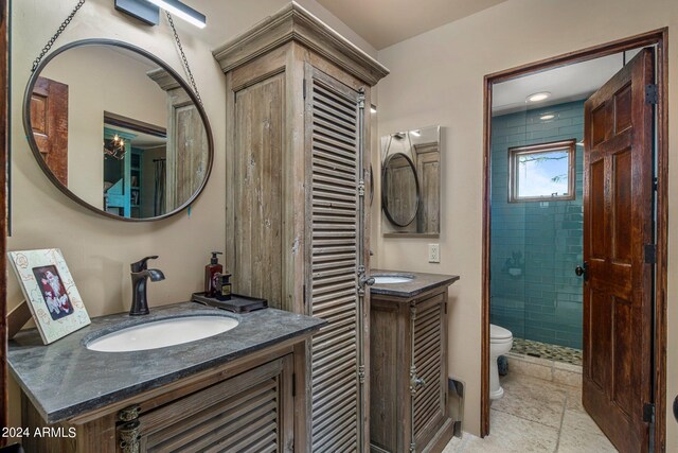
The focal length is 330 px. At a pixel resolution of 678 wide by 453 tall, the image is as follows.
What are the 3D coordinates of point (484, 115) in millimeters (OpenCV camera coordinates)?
(922, -704, 2086)

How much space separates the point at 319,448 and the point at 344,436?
0.17 m

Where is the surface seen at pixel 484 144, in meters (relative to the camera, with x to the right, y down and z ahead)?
(0.92, -0.52, 2.09)

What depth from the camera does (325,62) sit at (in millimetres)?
1368

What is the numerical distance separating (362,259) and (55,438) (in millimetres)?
1165

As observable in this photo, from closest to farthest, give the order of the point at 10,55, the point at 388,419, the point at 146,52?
the point at 10,55 < the point at 146,52 < the point at 388,419

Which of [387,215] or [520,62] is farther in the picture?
[387,215]

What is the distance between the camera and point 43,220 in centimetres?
101

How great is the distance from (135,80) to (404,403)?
6.02ft

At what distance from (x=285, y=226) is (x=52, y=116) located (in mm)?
806

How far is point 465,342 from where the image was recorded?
214cm

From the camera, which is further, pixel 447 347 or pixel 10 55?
pixel 447 347

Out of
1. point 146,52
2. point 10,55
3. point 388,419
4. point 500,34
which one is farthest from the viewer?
point 500,34

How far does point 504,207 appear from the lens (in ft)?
11.0

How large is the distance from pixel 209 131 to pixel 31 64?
575 mm

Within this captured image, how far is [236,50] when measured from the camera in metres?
1.40

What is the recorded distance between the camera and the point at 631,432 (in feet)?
5.79

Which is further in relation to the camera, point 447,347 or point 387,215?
point 387,215

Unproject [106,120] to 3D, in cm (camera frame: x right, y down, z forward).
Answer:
(-81, -37, 115)

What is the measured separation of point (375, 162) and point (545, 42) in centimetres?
125

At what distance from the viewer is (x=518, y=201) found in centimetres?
335

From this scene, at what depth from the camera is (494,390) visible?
241 centimetres

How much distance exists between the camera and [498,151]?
338 cm
